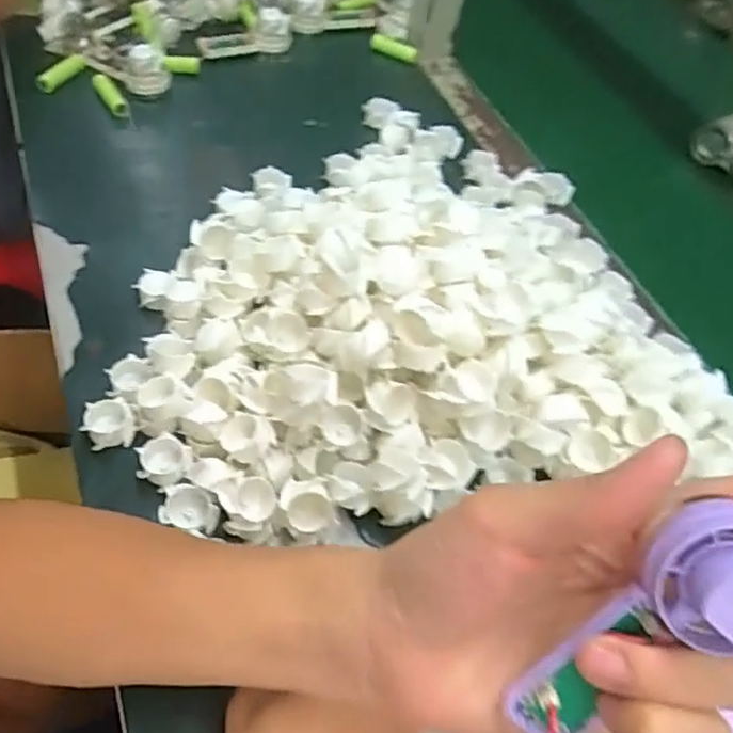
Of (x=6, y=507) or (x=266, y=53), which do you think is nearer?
(x=6, y=507)

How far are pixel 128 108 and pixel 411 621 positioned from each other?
1.806 feet

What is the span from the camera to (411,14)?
2.352ft

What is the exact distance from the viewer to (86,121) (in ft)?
2.01

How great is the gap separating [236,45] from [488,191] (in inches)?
12.13

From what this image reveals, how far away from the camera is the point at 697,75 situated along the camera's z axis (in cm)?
98.1

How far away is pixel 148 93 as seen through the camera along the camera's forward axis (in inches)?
24.92

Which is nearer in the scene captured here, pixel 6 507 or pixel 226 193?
pixel 6 507

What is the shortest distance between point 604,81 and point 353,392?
0.69 meters

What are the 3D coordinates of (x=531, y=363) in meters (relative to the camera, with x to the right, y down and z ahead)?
(0.099, -0.001, 0.431)

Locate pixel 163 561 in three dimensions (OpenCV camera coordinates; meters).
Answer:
(-0.088, 0.085, 0.290)

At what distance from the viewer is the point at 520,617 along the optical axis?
8.85 inches

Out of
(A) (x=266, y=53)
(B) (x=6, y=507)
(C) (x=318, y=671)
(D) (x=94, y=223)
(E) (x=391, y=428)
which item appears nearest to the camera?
(C) (x=318, y=671)

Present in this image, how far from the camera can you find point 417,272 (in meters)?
0.41

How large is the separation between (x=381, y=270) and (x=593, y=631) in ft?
0.81

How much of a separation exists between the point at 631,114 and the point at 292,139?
54.8cm

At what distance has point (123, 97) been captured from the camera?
2.029 ft

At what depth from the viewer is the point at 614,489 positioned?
0.622ft

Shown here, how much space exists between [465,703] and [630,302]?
38.3 cm

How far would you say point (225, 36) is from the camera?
69.1 centimetres

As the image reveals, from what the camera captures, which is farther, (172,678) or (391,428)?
(391,428)

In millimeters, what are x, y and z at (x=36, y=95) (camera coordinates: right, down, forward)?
(-297, -242, 615)

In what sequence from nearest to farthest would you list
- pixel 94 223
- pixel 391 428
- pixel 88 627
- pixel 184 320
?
pixel 88 627 < pixel 391 428 < pixel 184 320 < pixel 94 223
